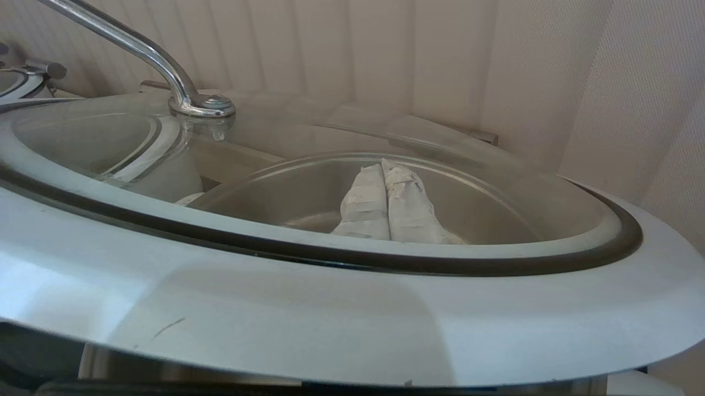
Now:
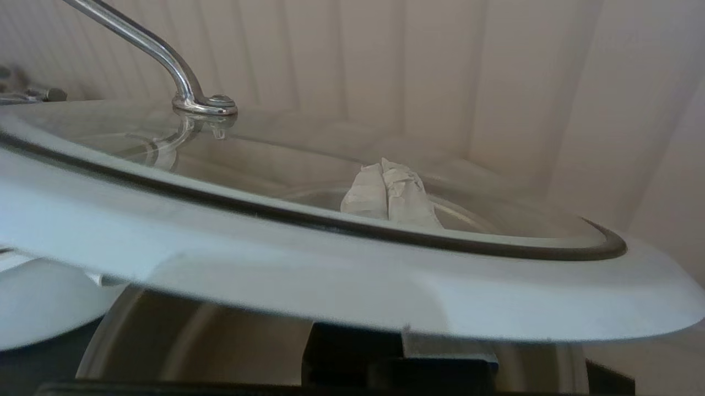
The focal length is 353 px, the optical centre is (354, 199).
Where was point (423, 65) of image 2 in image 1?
[436, 28]
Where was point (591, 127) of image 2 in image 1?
[612, 90]
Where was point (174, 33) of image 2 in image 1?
[175, 2]
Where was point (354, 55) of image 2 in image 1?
[362, 20]
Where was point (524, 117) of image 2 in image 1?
[541, 81]
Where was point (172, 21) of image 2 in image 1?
out of view
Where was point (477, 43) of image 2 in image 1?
[493, 2]
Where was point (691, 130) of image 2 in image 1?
out of view
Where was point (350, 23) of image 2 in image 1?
out of view
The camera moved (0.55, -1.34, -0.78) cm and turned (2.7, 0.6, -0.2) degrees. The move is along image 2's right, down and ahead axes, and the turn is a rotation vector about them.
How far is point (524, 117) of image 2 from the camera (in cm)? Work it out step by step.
Match in image 1: (541, 81)
Lens distortion: small
With the camera's turn undone = (541, 81) rotated by (-2.7, -0.6, 0.2) degrees = (534, 100)
Shift in y = 100 − 117 = -17 px
Pixels from centre = 100 − 199 = -99 px
Depth = (focal length × move down − pixels from centre × move ahead) ÷ shift = (353 × (-1.34) − (-99) × (-0.78)) ÷ (-17) = (-473.02 − 77.22) ÷ (-17) = -550.24 ÷ (-17) = 32.4 cm
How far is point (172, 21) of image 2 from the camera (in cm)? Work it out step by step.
Match in image 1: out of view, so can't triangulate
Estimated depth ≈ 49.2 cm
